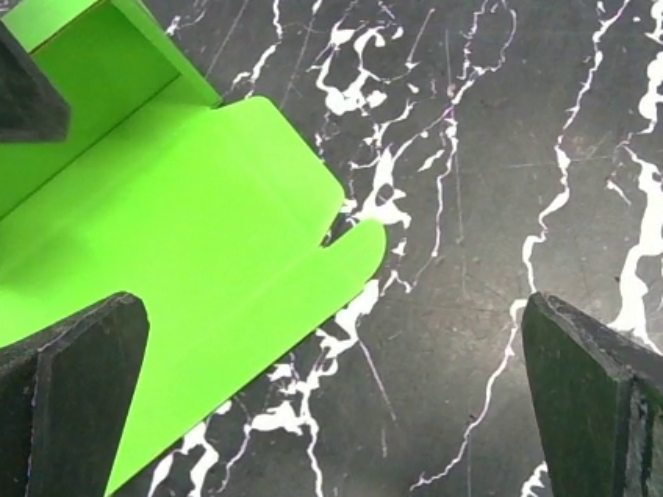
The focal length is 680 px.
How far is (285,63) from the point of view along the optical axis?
0.288 meters

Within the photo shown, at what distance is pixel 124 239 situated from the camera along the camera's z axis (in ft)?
0.921

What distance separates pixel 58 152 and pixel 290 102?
0.324ft

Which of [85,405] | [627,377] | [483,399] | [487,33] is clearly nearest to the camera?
[627,377]

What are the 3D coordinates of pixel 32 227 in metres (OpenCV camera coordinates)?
(-0.127, -0.009, 0.293)

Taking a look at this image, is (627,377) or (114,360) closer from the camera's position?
(627,377)

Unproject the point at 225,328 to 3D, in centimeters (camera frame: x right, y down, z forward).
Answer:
(-4.0, 3.0, 26.2)

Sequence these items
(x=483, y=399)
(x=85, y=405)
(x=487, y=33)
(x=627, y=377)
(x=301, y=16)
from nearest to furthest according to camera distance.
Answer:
(x=627, y=377) → (x=85, y=405) → (x=483, y=399) → (x=487, y=33) → (x=301, y=16)

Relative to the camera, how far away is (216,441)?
0.837 feet

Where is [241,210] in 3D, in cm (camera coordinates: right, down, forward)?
(-3.6, -1.6, 27.3)

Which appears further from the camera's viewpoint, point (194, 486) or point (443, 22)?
point (443, 22)

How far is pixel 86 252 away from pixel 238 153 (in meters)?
0.074

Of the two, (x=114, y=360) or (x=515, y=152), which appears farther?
(x=515, y=152)

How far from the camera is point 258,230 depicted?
10.62 inches

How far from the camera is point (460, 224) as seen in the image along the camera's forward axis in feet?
0.831

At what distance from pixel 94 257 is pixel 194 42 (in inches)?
4.06

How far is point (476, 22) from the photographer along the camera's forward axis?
0.272 m

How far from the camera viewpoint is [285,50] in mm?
289

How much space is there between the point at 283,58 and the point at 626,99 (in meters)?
0.140

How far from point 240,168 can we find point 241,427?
0.102m

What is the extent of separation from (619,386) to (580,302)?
0.151 m

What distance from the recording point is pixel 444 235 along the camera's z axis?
0.254 meters

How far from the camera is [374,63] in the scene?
0.913 ft
